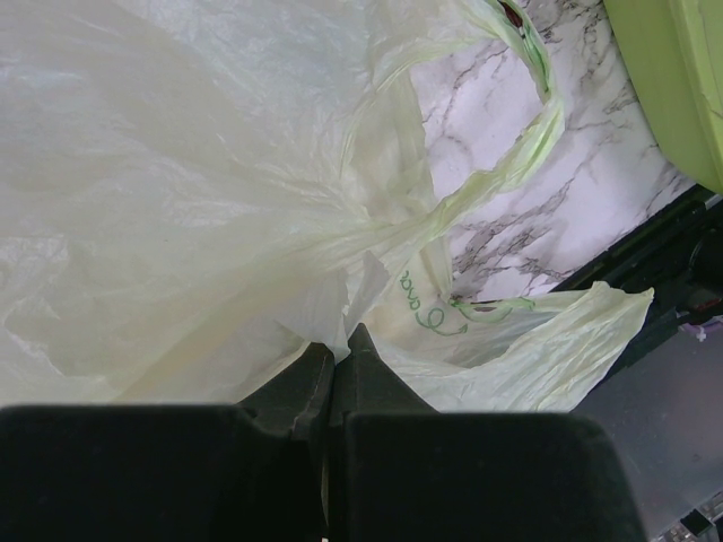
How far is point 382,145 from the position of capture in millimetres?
281

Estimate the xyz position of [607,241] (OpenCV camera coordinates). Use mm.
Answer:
(208, -30, 377)

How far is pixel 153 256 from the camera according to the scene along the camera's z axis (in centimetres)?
26.1

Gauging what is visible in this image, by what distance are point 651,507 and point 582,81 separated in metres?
0.60

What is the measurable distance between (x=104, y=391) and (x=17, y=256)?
0.10 meters

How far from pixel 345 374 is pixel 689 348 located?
0.52 metres

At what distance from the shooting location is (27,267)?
25.0cm

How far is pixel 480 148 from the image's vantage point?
0.30m

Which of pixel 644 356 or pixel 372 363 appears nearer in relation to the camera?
pixel 372 363

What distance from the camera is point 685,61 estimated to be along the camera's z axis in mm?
239

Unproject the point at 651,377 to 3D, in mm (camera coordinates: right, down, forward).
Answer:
(313, 111, 478)

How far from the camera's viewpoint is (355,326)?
136 mm

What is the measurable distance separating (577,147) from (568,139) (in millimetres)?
11

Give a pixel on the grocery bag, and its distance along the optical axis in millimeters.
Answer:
[171,203], 253 millimeters

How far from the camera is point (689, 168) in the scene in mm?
323

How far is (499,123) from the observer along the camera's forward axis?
301 mm

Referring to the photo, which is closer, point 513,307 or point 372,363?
point 372,363

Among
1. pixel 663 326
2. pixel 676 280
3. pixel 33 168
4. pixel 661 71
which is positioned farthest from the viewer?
pixel 663 326
